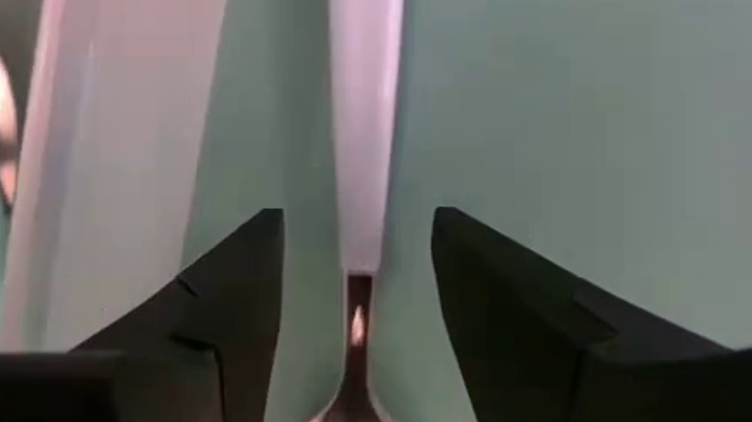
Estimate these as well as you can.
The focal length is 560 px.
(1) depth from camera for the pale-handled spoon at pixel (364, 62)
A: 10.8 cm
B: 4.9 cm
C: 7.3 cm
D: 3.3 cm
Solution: A
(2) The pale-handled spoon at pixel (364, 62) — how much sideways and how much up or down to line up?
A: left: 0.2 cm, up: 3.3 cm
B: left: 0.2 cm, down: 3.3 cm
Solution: A
